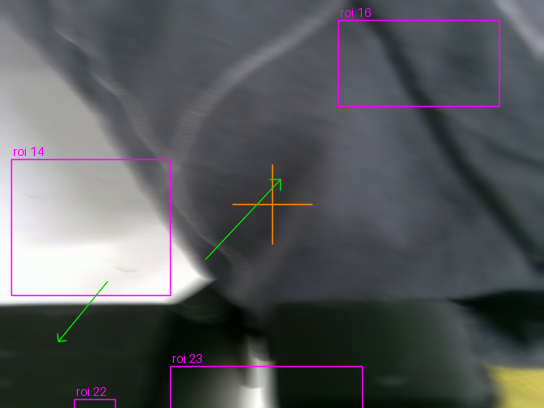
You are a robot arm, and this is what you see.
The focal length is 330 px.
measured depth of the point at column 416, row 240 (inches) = 3.2
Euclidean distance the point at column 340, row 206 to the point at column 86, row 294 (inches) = 8.2
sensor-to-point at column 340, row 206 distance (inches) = 3.2
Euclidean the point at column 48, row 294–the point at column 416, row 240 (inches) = 9.0
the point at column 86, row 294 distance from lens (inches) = 8.8
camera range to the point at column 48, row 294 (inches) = 8.4
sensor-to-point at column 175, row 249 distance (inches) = 9.8
